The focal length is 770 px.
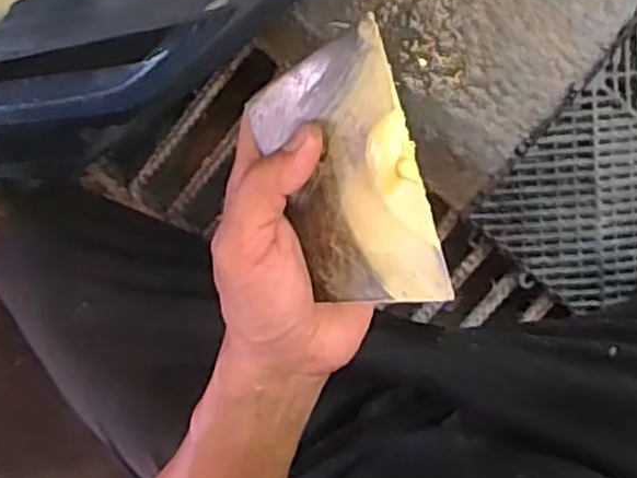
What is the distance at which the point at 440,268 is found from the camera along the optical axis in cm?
32.4

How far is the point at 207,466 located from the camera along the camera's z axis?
16.67 inches

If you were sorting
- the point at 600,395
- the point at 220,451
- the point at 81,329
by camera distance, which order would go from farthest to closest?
the point at 81,329, the point at 600,395, the point at 220,451

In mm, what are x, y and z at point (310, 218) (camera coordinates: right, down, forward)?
(-4, -10, 369)

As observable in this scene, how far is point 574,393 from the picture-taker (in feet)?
1.638

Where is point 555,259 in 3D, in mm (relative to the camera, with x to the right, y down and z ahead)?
(261, 23, 855)

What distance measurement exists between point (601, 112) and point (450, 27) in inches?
7.22

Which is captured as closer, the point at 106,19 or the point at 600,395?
the point at 106,19

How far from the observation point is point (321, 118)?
34.9 centimetres

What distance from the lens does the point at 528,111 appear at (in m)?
0.837

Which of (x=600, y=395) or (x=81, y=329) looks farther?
(x=81, y=329)

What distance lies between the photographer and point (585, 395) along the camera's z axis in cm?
49.7

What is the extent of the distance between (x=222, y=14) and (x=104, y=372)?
30.5 cm

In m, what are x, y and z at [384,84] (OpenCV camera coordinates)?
(0.028, -0.064, 0.323)

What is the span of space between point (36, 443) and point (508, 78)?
694mm

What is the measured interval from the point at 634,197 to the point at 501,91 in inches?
7.32

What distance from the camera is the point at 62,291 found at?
60.9 cm

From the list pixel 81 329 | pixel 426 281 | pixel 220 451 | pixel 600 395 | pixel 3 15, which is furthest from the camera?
pixel 81 329

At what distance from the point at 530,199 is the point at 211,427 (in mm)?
539

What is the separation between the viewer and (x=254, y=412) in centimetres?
40.4

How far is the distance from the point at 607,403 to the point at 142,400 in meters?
0.361

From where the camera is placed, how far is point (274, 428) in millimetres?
415

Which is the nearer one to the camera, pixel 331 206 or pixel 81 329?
pixel 331 206
